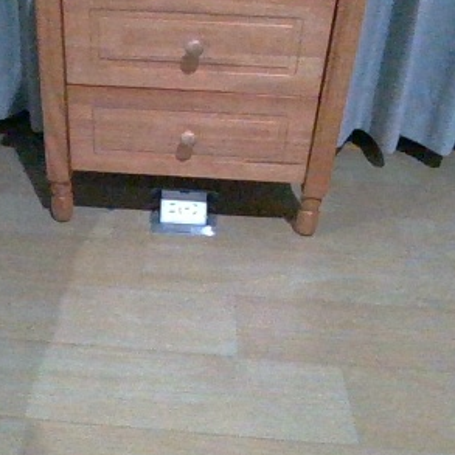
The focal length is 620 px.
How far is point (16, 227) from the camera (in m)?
1.068
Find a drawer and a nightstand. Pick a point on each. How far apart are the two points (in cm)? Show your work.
Drawer: pixel (134, 38), depth ≈ 87.5 cm
Nightstand: pixel (199, 22), depth ≈ 85.9 cm
Difference in the image plane ≈ 9.3 cm
Depth difference = 87.5 − 85.9 = 1.6 cm
Total distance = √(difference in the image plane² + depth difference²) = √(9.3² + 1.6²) = 9.4 cm
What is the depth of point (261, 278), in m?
0.960
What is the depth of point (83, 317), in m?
0.880
